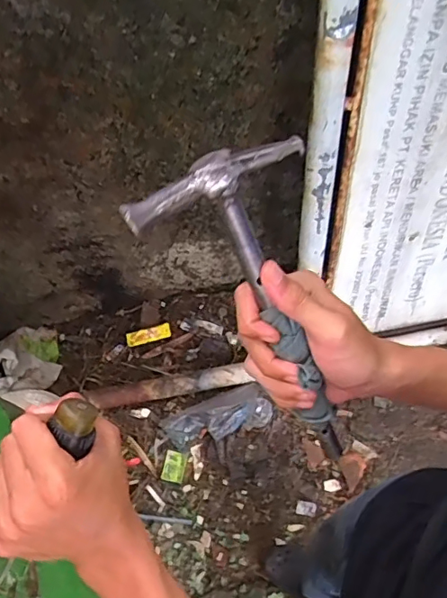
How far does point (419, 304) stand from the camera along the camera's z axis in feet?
4.479

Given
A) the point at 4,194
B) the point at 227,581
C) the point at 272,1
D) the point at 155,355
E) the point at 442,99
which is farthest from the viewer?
the point at 155,355

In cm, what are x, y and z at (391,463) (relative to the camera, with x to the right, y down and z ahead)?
(43.2, 42.5, 133.1)

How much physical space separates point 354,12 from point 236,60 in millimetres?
206

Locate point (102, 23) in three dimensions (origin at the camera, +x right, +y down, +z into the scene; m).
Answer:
(-0.181, -0.409, 0.823)

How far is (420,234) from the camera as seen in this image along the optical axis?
1.207m

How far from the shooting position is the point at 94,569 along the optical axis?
33.7cm

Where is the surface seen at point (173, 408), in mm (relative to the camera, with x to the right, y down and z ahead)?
(-136, 296, 1393)

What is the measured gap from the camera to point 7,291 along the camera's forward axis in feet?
4.349

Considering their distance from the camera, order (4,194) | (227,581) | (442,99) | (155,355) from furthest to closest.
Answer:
(155,355) > (227,581) > (4,194) > (442,99)

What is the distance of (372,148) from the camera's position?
1014 mm

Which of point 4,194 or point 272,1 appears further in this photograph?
point 4,194

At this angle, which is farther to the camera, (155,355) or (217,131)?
(155,355)

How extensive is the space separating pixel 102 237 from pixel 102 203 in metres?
0.110

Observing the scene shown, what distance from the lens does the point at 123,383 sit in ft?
4.649

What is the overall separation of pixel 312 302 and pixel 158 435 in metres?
1.136

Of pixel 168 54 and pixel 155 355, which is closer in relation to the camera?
pixel 168 54

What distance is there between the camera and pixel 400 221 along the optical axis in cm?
116.4

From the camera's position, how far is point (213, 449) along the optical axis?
1.366 meters

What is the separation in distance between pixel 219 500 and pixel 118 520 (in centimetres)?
106.2

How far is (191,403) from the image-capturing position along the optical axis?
1.398 meters

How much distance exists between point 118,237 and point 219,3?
1.832ft

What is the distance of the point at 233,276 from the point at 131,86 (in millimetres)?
659
